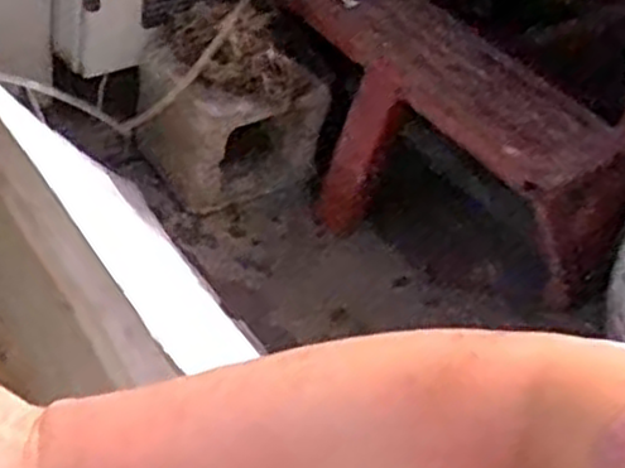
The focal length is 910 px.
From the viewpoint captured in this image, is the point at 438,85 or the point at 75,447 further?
the point at 438,85

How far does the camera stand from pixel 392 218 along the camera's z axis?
127.4cm

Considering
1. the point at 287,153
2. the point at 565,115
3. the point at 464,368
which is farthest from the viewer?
the point at 287,153

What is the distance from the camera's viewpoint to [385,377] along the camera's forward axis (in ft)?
1.245

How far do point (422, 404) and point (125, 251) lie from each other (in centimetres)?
84.7

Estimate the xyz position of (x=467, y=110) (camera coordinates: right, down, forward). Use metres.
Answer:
(0.179, -0.150, 1.121)

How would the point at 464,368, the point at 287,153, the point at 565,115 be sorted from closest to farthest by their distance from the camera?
the point at 464,368 < the point at 565,115 < the point at 287,153

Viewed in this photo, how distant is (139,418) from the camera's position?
1.289ft

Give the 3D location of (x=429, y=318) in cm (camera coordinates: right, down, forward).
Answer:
(15.0, 11.1, 130.0)

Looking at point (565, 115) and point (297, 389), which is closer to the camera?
point (297, 389)

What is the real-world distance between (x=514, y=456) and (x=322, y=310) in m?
0.944

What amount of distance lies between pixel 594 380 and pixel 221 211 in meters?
0.958

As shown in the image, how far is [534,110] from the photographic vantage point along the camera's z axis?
1125 mm

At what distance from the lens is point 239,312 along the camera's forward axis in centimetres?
132.2

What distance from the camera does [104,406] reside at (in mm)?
407

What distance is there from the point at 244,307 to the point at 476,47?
47.7cm

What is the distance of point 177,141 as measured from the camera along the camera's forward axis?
124.2 centimetres

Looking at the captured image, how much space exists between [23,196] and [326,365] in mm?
611

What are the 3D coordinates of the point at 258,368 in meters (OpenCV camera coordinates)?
(-0.025, 0.058, 0.401)

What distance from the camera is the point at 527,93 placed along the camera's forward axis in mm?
1139

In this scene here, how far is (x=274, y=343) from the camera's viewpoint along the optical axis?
1320 mm

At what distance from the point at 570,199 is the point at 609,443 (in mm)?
863

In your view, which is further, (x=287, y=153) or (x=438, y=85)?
(x=287, y=153)
